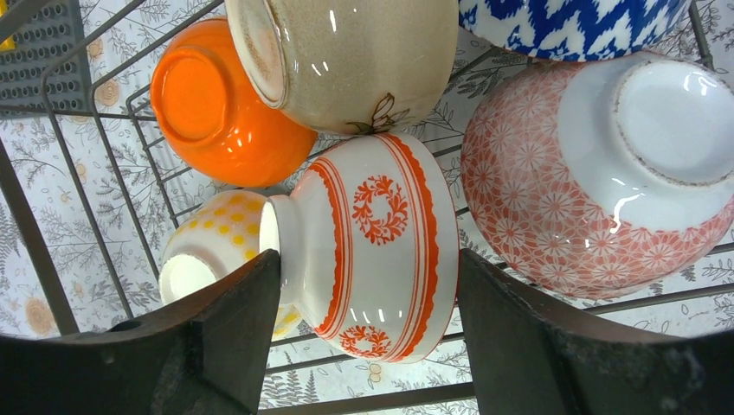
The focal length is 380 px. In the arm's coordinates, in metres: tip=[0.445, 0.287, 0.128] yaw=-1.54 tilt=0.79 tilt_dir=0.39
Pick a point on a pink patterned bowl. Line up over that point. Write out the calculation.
Pink patterned bowl: pixel (597, 160)
Going straight down, the gripper lands at: (368, 257)
Gap right in the picture ≈ 0.080 m
Gap up in the picture ≈ 0.038 m
Picture right, in the arm's axes = (cos(yaw), sin(yaw)) = (cos(-1.54), sin(-1.54)) = (0.031, -1.000)
Picture up, in the arm's axes = (-sin(yaw), cos(yaw)) = (1.000, 0.031)
Move = gap right * picture right + gap up * picture up = 0.080 * (0.031, -1.000) + 0.038 * (1.000, 0.031) = (0.040, -0.079) m
Goal = tip + move = (0.445, 0.287) + (0.040, -0.079) = (0.485, 0.208) m
Distance to move = sqrt(0.040^2 + (-0.079)^2) = 0.089 m
Lined up before the move (within 0.02 m)? 0.089 >= 0.02, so no
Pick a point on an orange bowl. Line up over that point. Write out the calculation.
Orange bowl: pixel (230, 136)
Going straight down, the gripper lands at: (368, 257)
Gap right in the picture ≈ -0.101 m
Gap up in the picture ≈ 0.052 m
Picture right, in the arm's axes = (cos(yaw), sin(yaw)) = (cos(-1.54), sin(-1.54)) = (0.031, -1.000)
Picture up, in the arm's axes = (-sin(yaw), cos(yaw)) = (1.000, 0.031)
Move = gap right * picture right + gap up * picture up = -0.101 * (0.031, -1.000) + 0.052 * (1.000, 0.031) = (0.049, 0.103) m
Goal = tip + move = (0.445, 0.287) + (0.049, 0.103) = (0.494, 0.390) m
Distance to move = sqrt(0.049^2 + 0.103^2) = 0.114 m
Lined up before the move (within 0.02 m)? 0.114 >= 0.02, so no
